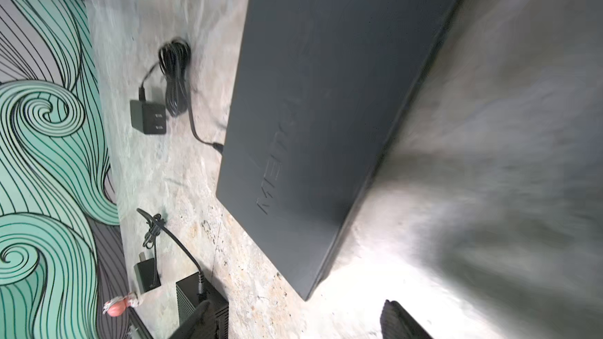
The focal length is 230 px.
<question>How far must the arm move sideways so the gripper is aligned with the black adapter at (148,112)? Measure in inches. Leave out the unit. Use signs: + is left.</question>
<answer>+6.9</answer>
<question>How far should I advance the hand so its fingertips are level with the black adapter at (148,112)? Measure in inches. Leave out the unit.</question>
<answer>8.8</answer>
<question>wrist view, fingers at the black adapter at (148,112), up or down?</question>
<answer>up</answer>
